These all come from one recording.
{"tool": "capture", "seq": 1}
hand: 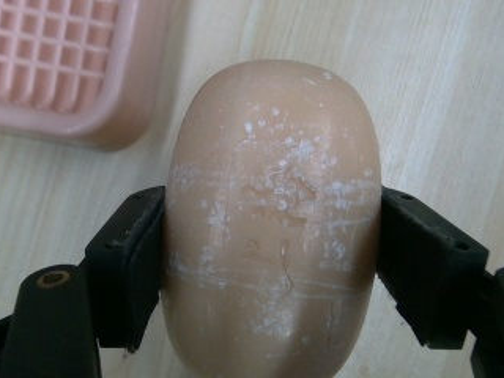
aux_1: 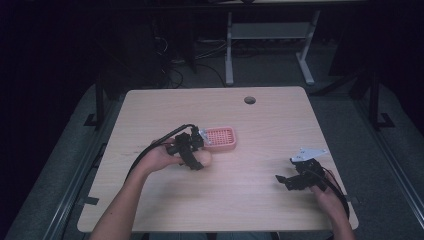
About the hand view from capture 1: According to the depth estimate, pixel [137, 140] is fourteen centimetres from the camera.
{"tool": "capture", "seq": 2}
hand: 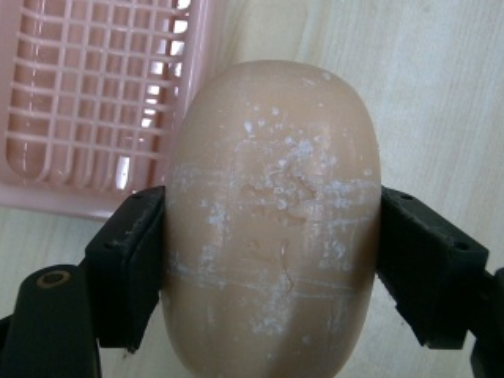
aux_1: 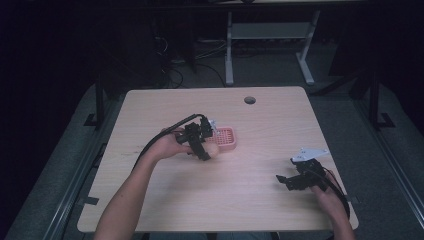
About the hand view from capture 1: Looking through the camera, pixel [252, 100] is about eight centimetres away.
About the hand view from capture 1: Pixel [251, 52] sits fifteen centimetres from the camera.
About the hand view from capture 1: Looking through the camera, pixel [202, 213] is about eight centimetres away.
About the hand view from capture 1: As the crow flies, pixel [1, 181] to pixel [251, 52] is twelve centimetres.
